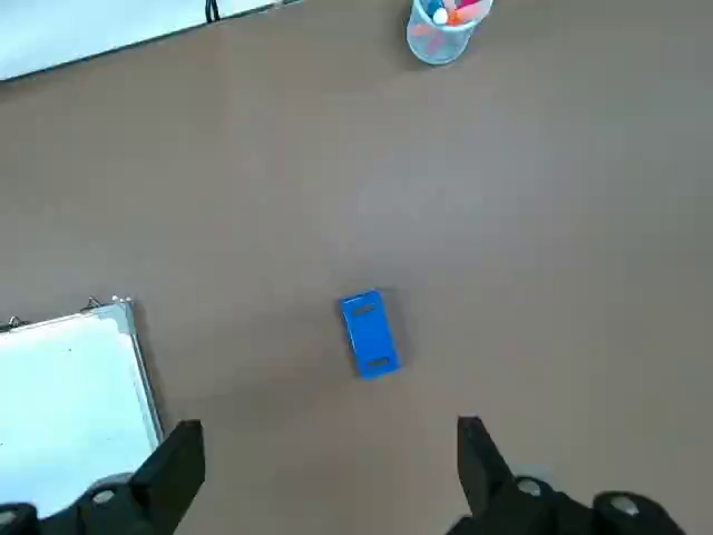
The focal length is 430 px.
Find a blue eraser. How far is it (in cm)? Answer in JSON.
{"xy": [362, 311], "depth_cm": 55.5}
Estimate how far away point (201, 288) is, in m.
0.595
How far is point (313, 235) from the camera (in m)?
0.585
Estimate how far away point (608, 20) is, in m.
0.554
